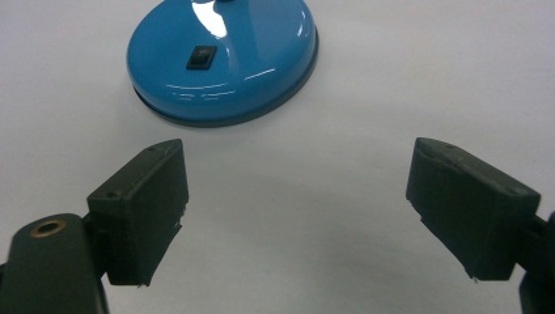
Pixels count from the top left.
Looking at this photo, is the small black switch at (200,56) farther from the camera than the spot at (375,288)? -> Yes.
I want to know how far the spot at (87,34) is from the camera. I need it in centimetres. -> 26.2 centimetres.
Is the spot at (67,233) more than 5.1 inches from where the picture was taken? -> No.
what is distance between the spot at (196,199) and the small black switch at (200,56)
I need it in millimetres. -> 93 millimetres.
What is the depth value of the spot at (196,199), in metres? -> 0.162 metres.
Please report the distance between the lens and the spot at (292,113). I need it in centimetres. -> 18.6 centimetres.
